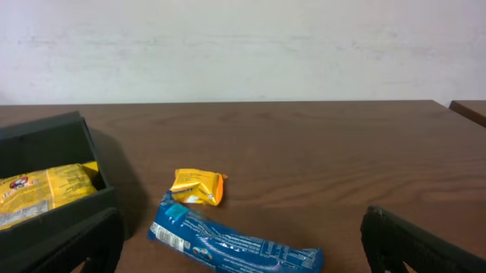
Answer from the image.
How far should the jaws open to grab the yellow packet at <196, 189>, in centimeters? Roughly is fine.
Roughly 4 centimeters.
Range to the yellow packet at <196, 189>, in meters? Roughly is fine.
The yellow packet at <196, 189> sits about 0.31 meters away.
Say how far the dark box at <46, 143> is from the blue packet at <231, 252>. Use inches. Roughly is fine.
About 12 inches.
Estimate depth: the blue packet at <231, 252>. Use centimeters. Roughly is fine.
Depth: 22 centimeters.
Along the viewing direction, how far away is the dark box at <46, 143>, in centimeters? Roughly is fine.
Close to 33 centimeters.
